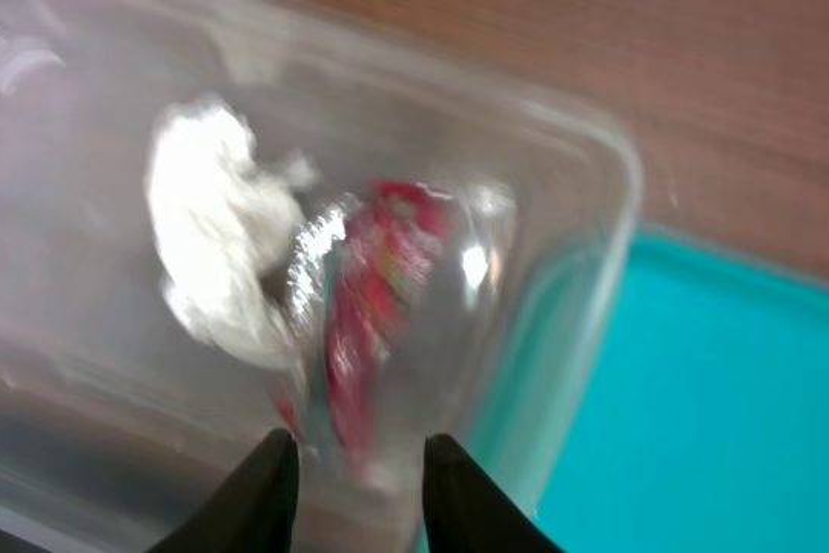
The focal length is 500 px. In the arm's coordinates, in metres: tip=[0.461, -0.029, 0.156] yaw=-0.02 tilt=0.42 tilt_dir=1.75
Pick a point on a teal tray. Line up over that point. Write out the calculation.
Teal tray: pixel (703, 467)
Where the gripper would land: (386, 333)
Gap right in the image ≈ 0.153 m
Gap up in the image ≈ -0.062 m
Image right, in the arm's axes = (cos(yaw), sin(yaw)) = (cos(-0.02), sin(-0.02)) = (1.000, -0.020)
Image up, in the arm's axes = (-sin(yaw), cos(yaw)) = (0.020, 1.000)
Move = gap right * image right + gap up * image up = 0.153 * (1.000, -0.020) + (-0.062) * (0.020, 1.000) = (0.152, -0.065) m
New position = tip + move = (0.461, -0.029) + (0.152, -0.065) = (0.613, -0.094) m
Length of the move = sqrt(0.152^2 + (-0.065)^2) = 0.165 m
Lined up before the move (within 0.02 m)? 0.165 >= 0.02, so no
